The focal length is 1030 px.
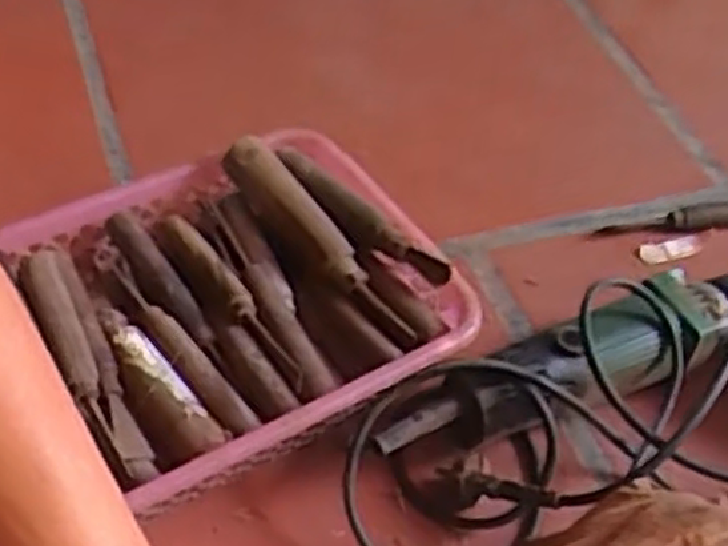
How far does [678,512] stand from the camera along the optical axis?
20.11 inches

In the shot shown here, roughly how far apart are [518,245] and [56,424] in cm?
57.8

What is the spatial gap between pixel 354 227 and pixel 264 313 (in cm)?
9.3

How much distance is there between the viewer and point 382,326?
0.711 meters

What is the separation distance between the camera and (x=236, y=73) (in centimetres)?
100.7

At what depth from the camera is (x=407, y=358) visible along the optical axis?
650 mm

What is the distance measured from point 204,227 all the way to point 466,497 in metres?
0.279

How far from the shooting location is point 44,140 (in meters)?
1.087

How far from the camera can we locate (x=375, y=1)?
1.009 m

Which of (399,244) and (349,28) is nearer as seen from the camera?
(399,244)

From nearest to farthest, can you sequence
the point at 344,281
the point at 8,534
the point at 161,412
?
the point at 8,534 < the point at 161,412 < the point at 344,281

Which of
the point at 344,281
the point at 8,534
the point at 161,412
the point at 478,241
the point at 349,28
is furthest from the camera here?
the point at 349,28

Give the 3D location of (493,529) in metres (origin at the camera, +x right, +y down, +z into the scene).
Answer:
(0.083, 0.165, 0.664)

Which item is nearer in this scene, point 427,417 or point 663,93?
point 427,417

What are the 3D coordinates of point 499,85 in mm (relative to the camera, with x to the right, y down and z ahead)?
(133, -183, 1009)

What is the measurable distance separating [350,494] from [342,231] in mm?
185

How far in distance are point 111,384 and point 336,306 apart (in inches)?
6.33

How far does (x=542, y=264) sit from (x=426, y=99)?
23.0 centimetres

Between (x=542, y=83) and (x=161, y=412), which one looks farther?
(x=542, y=83)

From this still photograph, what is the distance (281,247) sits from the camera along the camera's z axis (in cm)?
73.2

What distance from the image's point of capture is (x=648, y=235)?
86.9 cm

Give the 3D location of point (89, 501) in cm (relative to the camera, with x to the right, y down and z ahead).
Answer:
(-9.0, 7.5, 33.7)

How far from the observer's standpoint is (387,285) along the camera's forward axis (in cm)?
72.9
